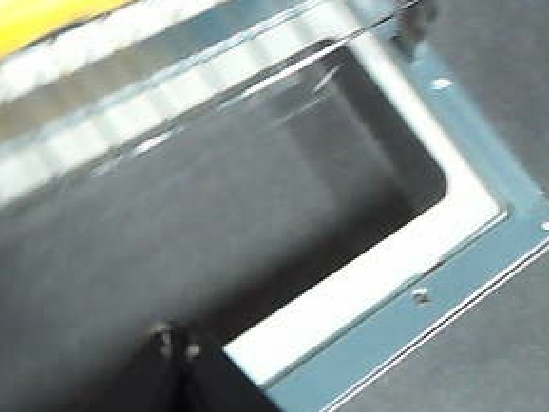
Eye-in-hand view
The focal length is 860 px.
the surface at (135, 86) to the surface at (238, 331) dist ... 4.4 inches
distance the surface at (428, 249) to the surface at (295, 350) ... 3.0 inches
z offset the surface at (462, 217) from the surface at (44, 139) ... 2.1 inches
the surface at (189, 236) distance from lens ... 14.7 inches
